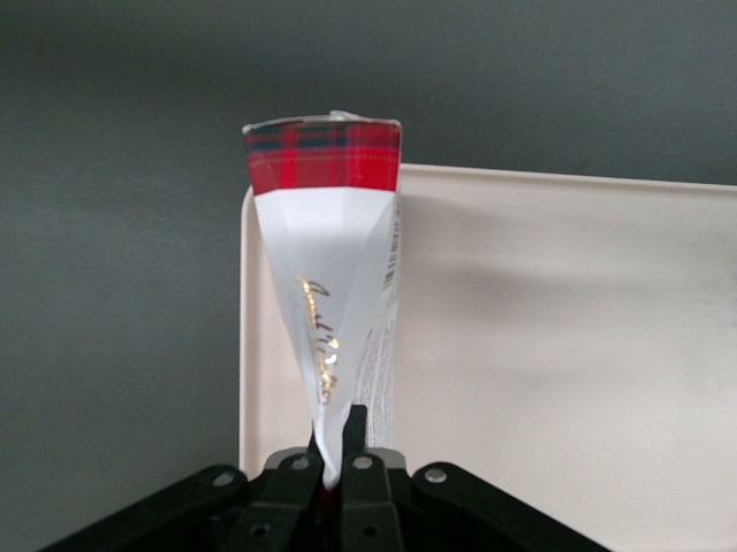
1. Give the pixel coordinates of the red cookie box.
<328, 288>
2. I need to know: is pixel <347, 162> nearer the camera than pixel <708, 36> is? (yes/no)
Yes.
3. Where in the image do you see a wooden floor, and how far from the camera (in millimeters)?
Not in view.
